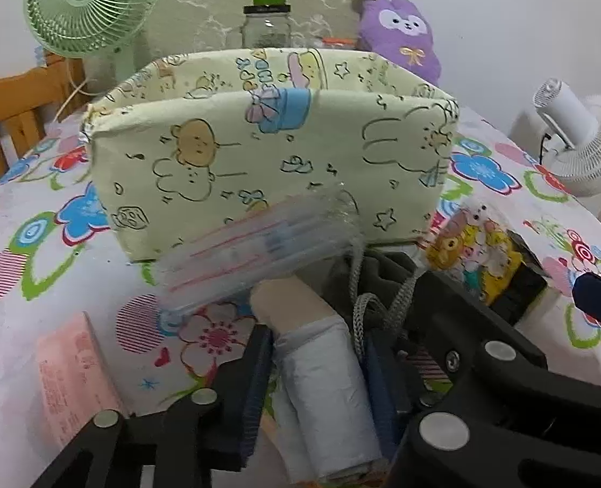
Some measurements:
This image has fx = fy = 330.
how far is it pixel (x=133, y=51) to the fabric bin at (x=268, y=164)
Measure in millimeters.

460 mm

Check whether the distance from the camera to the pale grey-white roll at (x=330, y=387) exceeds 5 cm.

yes

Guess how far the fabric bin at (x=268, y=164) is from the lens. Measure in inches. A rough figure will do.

6 in

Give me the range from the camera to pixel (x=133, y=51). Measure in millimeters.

420 mm

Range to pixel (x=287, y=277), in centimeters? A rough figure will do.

14 cm

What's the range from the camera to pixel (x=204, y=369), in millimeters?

143 mm

